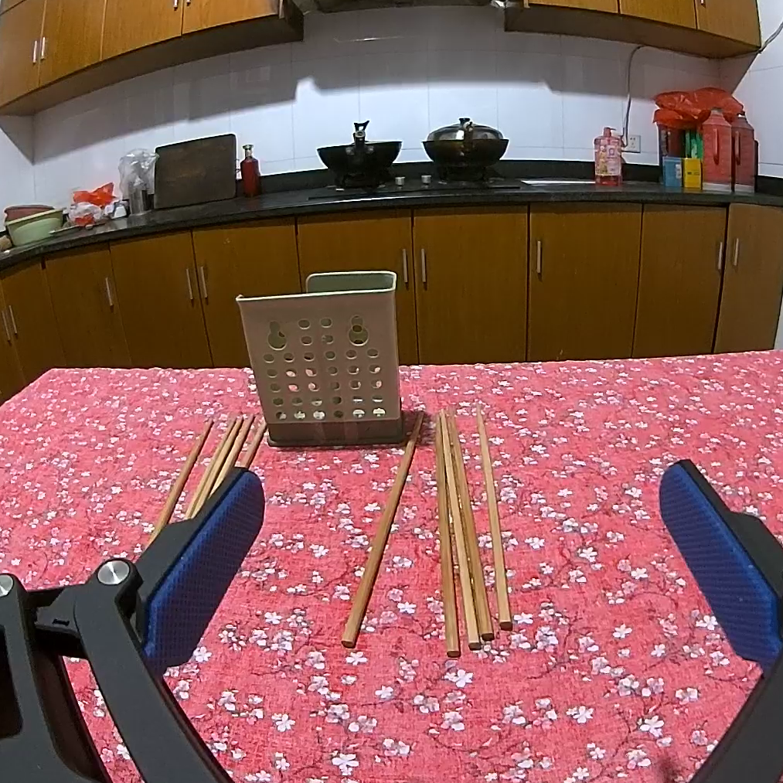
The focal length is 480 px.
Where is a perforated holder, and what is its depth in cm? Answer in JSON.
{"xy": [329, 369], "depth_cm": 39.0}
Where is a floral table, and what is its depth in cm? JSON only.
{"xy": [735, 433], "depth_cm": 40.9}
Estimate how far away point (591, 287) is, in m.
1.62
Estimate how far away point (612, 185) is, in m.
1.78
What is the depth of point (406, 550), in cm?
29.2
